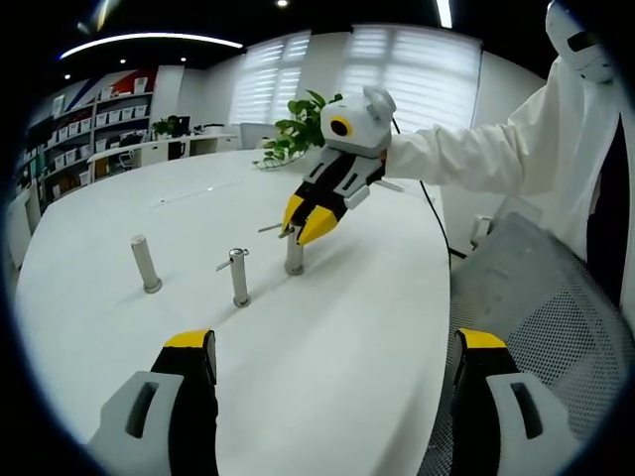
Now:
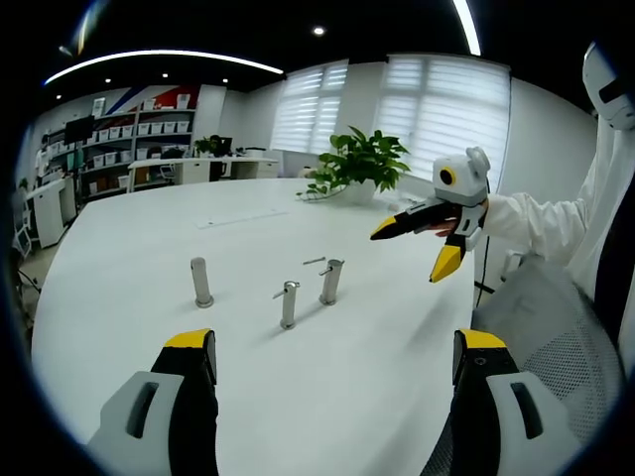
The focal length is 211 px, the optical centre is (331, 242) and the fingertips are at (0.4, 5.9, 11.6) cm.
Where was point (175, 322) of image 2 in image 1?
[126, 313]
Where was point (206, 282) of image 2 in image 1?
[150, 263]
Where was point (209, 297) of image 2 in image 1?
[157, 281]
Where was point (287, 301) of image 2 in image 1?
[236, 274]
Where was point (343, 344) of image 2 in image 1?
[309, 319]
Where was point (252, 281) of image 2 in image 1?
[202, 256]
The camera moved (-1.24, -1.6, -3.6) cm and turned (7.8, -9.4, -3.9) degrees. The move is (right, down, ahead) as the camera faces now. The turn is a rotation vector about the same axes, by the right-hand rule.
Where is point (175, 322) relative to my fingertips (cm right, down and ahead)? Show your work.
In image 1: (126, 313)
Lens distortion: too large to triangulate
Depth by eye ~ 18.9 cm
Right of the camera ~ -18.9 cm
Down from the camera ~ 9.7 cm
Offset = (right, down, depth) - fingertips = (-18.9, 9.7, 18.9) - (0.4, 5.9, 11.6) = (-19.3, 3.8, 7.3) cm
If I closed now, would that point be between the fingertips? no
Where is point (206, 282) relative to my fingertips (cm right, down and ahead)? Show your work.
In image 1: (150, 263)
Lens distortion: too large to triangulate
Depth by eye ~ 22.7 cm
Right of the camera ~ -15.6 cm
Down from the camera ~ 5.0 cm
Offset = (right, down, depth) - fingertips = (-15.6, 5.0, 22.7) - (0.4, 5.9, 11.6) = (-16.0, -0.9, 11.1) cm
If I closed now, would that point be between the fingertips? no
